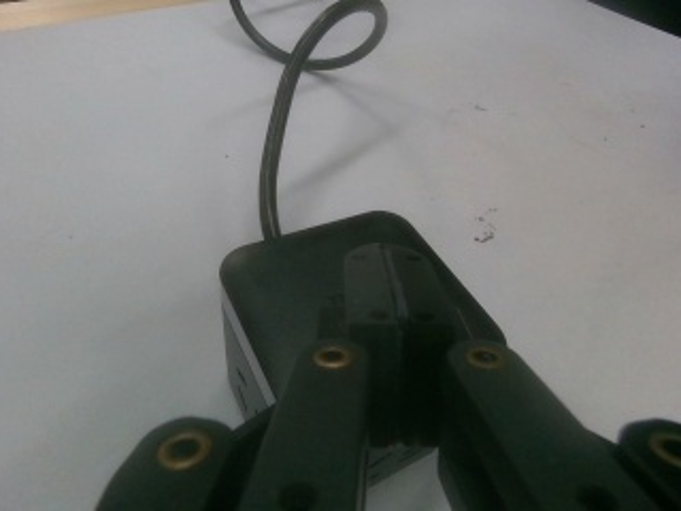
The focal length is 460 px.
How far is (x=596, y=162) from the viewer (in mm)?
291

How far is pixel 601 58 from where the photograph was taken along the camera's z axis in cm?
40.8

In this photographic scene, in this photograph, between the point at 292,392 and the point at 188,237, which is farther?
the point at 188,237

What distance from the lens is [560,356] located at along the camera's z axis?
7.39 inches

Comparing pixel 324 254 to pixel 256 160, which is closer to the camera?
pixel 324 254

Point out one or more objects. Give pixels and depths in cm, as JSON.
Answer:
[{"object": "black cube-shaped power socket", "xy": [296, 265], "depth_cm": 12.2}]

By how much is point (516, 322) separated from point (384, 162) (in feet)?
0.37

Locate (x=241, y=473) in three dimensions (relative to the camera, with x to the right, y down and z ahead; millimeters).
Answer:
(-13, 29, 60)

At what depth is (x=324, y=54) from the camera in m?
0.34

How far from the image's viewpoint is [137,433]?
145 mm

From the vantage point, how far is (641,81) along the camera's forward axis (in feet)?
1.27

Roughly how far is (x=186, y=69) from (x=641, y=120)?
0.33 meters

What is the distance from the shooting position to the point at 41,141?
0.23 metres

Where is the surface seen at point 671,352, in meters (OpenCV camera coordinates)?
(0.142, 0.042, 0.198)

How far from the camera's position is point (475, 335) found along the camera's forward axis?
0.09m

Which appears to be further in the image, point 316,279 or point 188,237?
point 188,237

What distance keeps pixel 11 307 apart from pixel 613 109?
1.292 ft

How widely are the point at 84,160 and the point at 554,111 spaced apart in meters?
0.30
